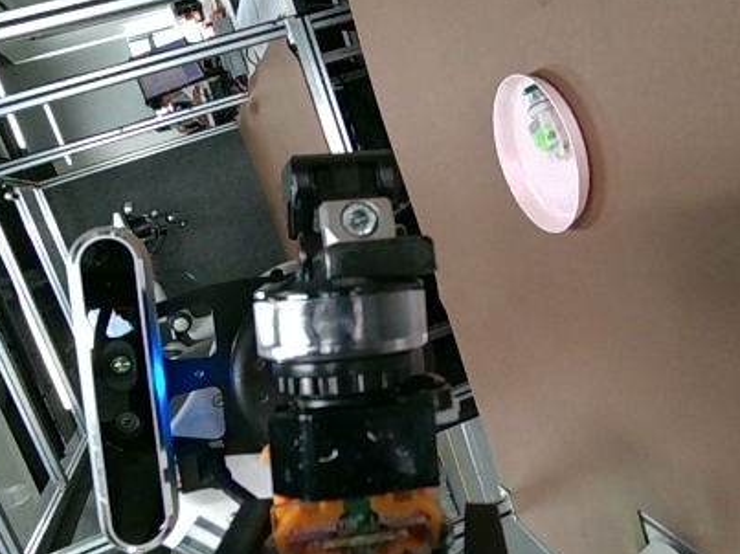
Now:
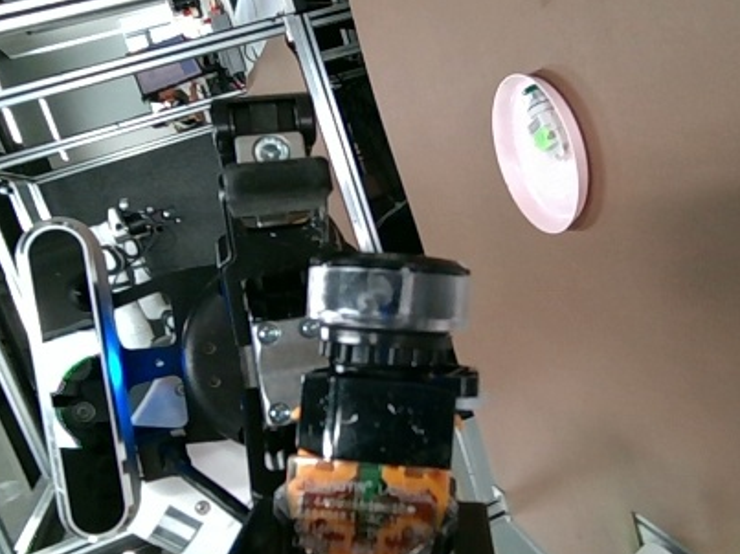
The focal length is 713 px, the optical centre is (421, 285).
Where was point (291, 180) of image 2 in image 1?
moved
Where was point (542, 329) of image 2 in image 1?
[545, 328]
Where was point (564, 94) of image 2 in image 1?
[564, 93]
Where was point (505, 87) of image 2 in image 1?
[505, 87]
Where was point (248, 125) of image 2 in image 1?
moved
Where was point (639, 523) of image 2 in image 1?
[645, 521]
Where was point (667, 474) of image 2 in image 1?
[671, 472]
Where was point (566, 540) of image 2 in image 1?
[572, 539]
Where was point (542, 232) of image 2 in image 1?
[544, 231]
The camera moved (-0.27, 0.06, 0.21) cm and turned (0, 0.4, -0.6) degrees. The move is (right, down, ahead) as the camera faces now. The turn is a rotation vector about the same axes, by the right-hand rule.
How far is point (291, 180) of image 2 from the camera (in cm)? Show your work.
Match in image 1: it moved, so can't triangulate
Estimated depth ≈ 24.5 cm
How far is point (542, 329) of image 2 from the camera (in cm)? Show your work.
Match in image 1: (545, 328)
Lens distortion: small
With the camera's turn undone = (545, 328) rotated by (0, -0.4, 0.6) degrees = (539, 329)
Shift in x = 539 − 542 = -3 px, too small to triangulate
Estimated depth ≈ 100.7 cm
